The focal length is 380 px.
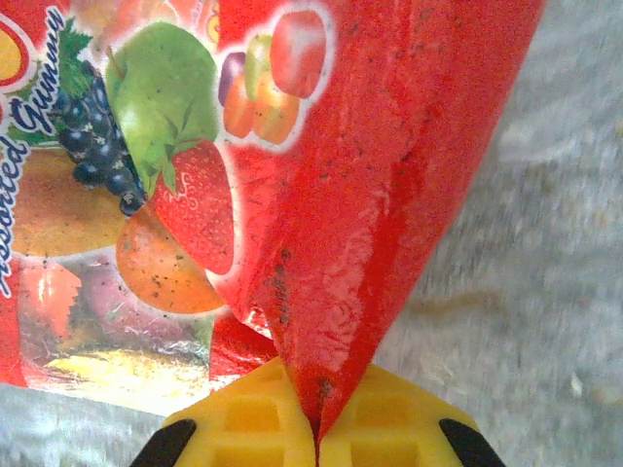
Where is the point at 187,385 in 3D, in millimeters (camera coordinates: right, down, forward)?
(-36, 44, 109)

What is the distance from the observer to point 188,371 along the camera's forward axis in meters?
0.11

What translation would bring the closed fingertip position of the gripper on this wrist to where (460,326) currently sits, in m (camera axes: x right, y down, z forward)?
(0.041, -0.009, 0.015)

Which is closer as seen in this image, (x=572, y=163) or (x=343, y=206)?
(x=343, y=206)

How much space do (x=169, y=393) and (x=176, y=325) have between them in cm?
2.3

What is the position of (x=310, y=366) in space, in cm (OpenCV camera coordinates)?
(0.0, 2.4, 6.8)

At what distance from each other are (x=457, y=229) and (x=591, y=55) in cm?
5.2

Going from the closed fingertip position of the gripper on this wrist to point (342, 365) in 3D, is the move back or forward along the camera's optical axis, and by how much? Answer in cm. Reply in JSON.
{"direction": "back", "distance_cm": 2.6}

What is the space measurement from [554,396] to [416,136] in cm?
8.4

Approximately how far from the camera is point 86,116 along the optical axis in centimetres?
9.6

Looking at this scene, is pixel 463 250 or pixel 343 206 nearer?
pixel 343 206

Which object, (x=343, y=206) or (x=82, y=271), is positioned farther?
(x=82, y=271)

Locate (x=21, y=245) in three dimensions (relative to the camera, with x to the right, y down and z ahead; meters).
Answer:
(-0.083, 0.003, 0.108)

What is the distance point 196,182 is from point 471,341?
86 mm

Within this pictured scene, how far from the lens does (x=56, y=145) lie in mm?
100

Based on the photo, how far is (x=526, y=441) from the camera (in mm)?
104

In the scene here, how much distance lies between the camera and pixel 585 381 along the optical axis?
9.7 cm

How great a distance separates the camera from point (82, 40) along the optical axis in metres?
0.09

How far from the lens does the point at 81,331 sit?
112 millimetres

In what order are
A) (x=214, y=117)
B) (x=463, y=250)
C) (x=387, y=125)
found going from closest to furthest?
(x=387, y=125)
(x=214, y=117)
(x=463, y=250)

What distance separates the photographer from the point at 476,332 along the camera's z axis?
107 millimetres

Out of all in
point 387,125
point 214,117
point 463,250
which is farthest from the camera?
point 463,250

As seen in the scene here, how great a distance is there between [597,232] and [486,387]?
0.05 meters

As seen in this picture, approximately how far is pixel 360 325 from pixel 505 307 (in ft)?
0.19

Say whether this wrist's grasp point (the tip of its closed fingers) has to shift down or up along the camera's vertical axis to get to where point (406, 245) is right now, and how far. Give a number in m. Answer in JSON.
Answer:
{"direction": "up", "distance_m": 0.033}

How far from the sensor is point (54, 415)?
0.655 feet

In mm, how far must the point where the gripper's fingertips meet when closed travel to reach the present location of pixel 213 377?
32
